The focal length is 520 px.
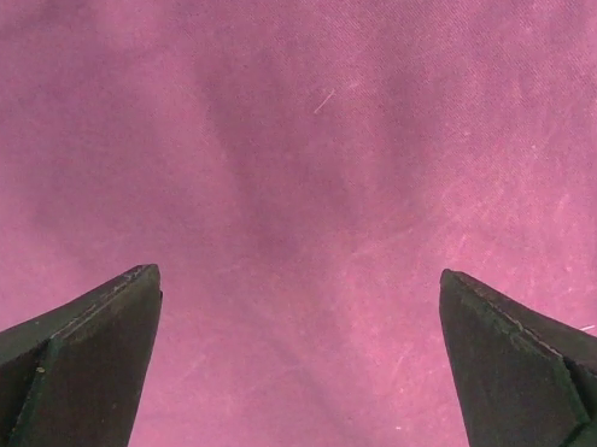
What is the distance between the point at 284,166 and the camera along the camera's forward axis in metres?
0.19

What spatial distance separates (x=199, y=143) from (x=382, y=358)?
118 millimetres

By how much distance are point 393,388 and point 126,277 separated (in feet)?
0.47

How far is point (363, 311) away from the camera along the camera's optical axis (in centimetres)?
21.6

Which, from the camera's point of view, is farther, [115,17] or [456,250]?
[456,250]

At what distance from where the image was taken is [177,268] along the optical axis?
21.7 cm

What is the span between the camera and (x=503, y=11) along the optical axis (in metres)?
0.17

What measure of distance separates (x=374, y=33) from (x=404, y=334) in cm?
12.1

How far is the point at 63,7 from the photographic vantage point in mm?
180

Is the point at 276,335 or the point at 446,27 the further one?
the point at 276,335

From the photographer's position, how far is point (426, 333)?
8.53 inches

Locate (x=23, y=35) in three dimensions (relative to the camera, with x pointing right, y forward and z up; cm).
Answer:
(-9.8, 18.6, 6.7)

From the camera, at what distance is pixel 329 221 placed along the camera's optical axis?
201mm

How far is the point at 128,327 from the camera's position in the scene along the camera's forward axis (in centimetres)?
12.3

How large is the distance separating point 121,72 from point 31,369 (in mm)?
133

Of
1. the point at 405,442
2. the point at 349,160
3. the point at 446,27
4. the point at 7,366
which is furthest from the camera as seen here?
the point at 405,442

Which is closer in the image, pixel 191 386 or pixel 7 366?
pixel 7 366

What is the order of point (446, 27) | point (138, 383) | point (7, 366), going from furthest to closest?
point (446, 27) > point (138, 383) > point (7, 366)

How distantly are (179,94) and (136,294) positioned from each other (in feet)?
0.28

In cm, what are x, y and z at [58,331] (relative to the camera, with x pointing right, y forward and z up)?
(-4.3, 9.5, -2.0)

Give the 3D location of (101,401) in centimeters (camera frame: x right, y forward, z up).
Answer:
(-4.0, 10.8, -3.7)

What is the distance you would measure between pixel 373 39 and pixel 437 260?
0.09 m

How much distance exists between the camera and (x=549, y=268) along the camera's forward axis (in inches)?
7.82
